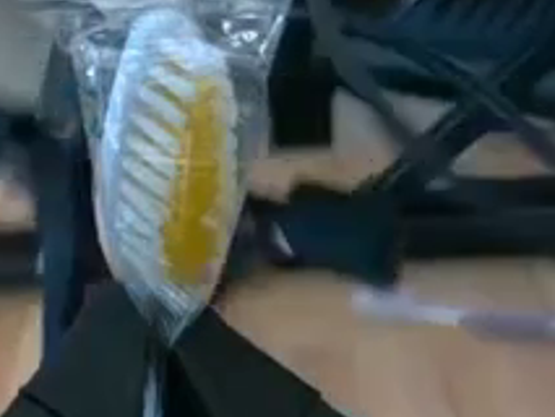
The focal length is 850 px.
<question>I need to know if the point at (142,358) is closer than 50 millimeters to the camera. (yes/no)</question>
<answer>no</answer>
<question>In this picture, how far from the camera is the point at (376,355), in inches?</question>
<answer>22.0</answer>
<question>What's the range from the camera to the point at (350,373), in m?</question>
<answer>0.545</answer>
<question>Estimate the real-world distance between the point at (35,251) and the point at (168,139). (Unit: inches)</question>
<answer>23.1</answer>
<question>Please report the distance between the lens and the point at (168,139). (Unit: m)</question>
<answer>0.097</answer>
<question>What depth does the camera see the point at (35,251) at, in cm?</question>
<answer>65.5</answer>
